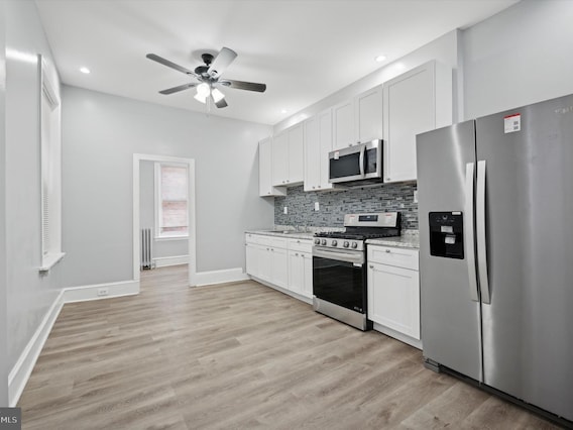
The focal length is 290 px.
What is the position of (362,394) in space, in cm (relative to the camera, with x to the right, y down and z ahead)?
(50, 120, 193)

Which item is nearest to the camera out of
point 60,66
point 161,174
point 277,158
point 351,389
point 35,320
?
point 351,389

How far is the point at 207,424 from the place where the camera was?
1.62 meters

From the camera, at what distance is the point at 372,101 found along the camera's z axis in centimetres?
326

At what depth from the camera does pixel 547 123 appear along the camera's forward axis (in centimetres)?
171

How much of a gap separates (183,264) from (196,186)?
283cm

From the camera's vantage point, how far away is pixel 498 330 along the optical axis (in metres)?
1.89

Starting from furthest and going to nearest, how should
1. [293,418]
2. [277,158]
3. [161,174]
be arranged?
[161,174], [277,158], [293,418]

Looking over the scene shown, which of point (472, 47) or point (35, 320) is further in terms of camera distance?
point (472, 47)

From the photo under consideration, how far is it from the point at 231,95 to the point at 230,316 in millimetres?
3131

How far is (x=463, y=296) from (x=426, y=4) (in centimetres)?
240

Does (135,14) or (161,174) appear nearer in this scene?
(135,14)

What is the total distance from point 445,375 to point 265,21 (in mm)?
3356

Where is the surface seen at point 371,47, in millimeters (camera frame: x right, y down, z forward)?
(913, -1807, 3130)

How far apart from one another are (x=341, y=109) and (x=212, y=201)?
106 inches

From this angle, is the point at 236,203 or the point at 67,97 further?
the point at 236,203

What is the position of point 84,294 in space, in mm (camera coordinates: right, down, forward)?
(-2892, 1128, 3940)

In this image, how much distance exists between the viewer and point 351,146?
11.4 feet

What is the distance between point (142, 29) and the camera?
271 centimetres

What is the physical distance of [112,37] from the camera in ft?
9.29

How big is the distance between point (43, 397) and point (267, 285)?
330 cm

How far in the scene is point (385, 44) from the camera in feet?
10.1

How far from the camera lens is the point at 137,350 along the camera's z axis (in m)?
2.49
